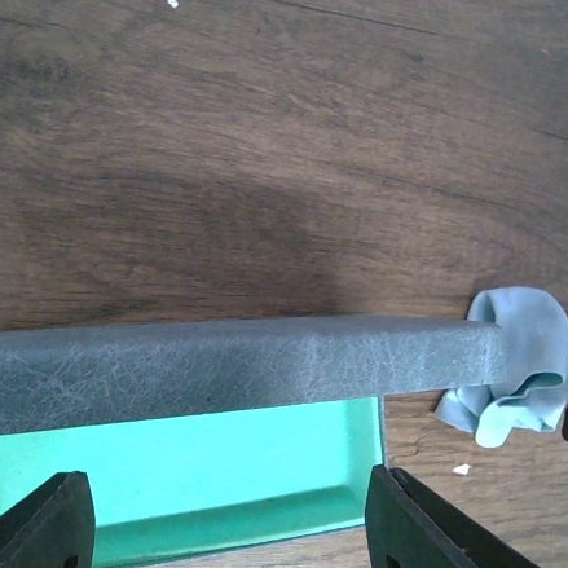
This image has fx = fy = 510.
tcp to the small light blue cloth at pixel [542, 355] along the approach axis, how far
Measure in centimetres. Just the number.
12

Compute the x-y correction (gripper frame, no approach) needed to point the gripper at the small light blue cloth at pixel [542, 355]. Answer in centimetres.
right: 14, down: 4

